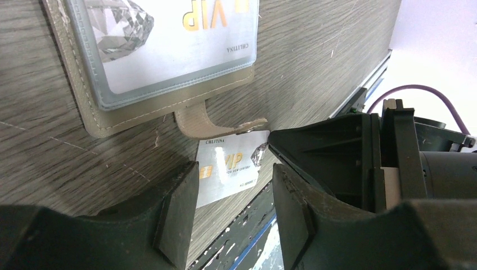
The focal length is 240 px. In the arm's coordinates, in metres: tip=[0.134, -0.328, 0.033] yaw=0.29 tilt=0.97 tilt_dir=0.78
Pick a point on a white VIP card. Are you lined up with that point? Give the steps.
White VIP card: at (229, 154)
Spot straight below the gripper: (211, 155)
Error right in the picture ≈ 0.017 m
Error up in the picture ≈ -0.008 m
Picture right, in the arm's axes = (cos(yaw), sin(yaw)) = (cos(0.29), sin(0.29)) = (0.958, 0.286)
Picture up, in the arm's axes = (-sin(yaw), cos(yaw)) = (-0.286, 0.958)
Move = error right × picture right + error up × picture up = 0.017 × (0.958, 0.286) + (-0.008) × (-0.286, 0.958) = (0.019, -0.003) m
New position = tip + move = (0.134, -0.328) + (0.019, -0.003) = (0.153, -0.331) m
Distance to move = √(0.019² + (-0.003)²) = 0.019 m
Lined up (within 0.02 m)? 0.019 < 0.02, so yes
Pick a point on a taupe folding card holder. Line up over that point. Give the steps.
Taupe folding card holder: at (156, 54)
Spot straight below the gripper: (211, 155)
Error right in the picture ≈ -0.038 m
Error up in the picture ≈ 0.069 m
Picture right, in the arm's axes = (cos(yaw), sin(yaw)) = (cos(0.29), sin(0.29)) = (0.958, 0.286)
Picture up, in the arm's axes = (-sin(yaw), cos(yaw)) = (-0.286, 0.958)
Move = error right × picture right + error up × picture up = -0.038 × (0.958, 0.286) + 0.069 × (-0.286, 0.958) = (-0.056, 0.055) m
New position = tip + move = (0.134, -0.328) + (-0.056, 0.055) = (0.078, -0.273) m
Distance to move = √((-0.056)² + 0.055²) = 0.078 m
Already lined up (within 0.02 m)? 0.078 ≥ 0.02, so no
